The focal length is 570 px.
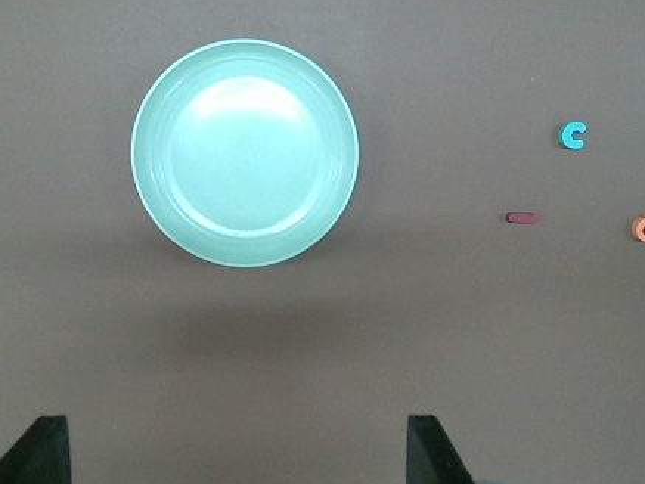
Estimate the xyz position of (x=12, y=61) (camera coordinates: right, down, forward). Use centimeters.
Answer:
(-27.4, -16.0, 47.6)

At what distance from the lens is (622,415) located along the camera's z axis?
609 millimetres

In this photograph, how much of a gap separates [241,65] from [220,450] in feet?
1.217

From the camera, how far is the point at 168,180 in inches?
19.74

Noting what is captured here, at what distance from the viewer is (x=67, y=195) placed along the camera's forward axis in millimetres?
504

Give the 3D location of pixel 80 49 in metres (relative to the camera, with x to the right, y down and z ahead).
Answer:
(-0.214, -0.170, 0.480)

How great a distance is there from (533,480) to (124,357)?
16.97 inches

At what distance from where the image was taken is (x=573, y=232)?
56.4 cm

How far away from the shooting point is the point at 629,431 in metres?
0.613

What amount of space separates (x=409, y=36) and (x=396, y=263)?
208mm

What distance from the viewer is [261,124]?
0.506 m

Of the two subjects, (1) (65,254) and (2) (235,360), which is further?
(2) (235,360)

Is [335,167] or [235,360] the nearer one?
[335,167]

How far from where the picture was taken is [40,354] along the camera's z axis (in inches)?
20.93

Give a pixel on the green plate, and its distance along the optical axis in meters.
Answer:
(245, 152), 0.509 meters

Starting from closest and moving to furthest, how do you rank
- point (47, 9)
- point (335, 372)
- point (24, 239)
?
point (47, 9) < point (24, 239) < point (335, 372)

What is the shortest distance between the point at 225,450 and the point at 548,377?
329mm

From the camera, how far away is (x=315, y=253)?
1.773 feet
